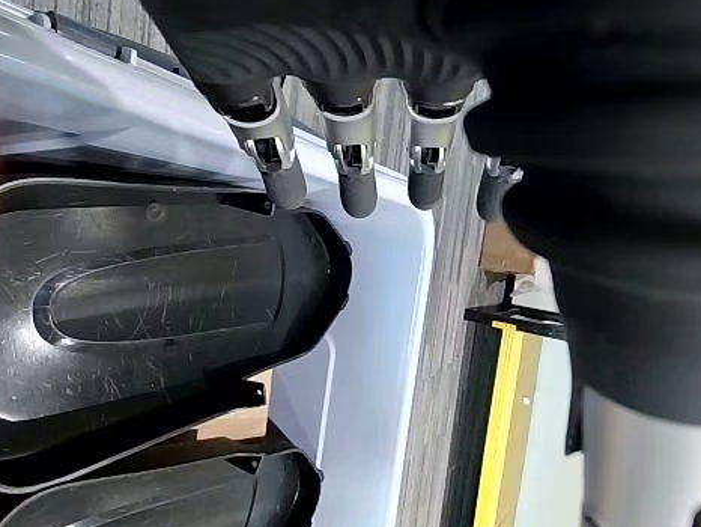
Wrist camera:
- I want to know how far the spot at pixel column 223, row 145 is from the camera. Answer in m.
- 0.236 metres.
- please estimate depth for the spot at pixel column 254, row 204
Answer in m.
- 0.322 metres.
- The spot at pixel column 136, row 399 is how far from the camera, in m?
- 0.278 metres.
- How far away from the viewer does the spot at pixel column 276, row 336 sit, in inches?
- 14.1 inches.
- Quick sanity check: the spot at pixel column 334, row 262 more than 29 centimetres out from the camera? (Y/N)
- Y.
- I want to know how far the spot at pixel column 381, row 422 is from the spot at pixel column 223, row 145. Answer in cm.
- 27.6 centimetres.
